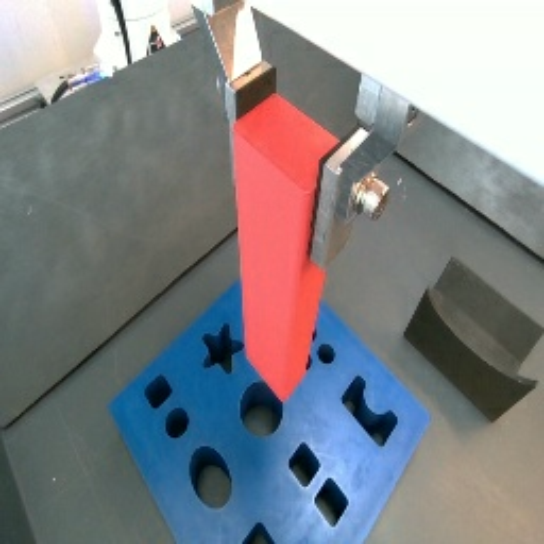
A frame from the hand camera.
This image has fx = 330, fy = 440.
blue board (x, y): 171,404
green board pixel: no green board in view
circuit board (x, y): no circuit board in view
